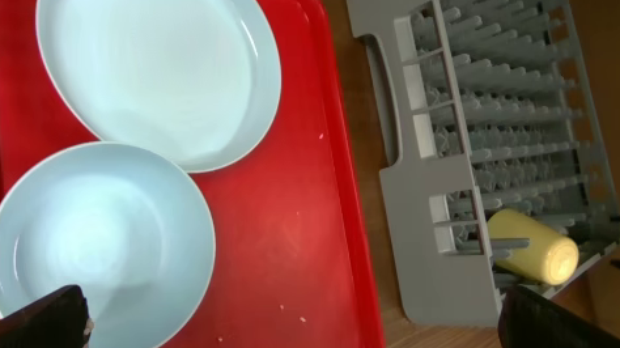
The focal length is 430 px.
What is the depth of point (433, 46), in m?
0.429
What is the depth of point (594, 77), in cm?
79.7
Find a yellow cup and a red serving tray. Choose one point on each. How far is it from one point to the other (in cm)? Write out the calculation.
Yellow cup: at (546, 262), depth ≈ 46.0 cm
Red serving tray: at (284, 325), depth ≈ 34.5 cm
Gap across the image ≈ 28.3 cm
Depth gap = 46.0 − 34.5 = 11.5 cm
Total distance = √(gap across the image² + depth gap²) = √(28.3² + 11.5²) = 30.5 cm
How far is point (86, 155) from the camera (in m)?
0.236
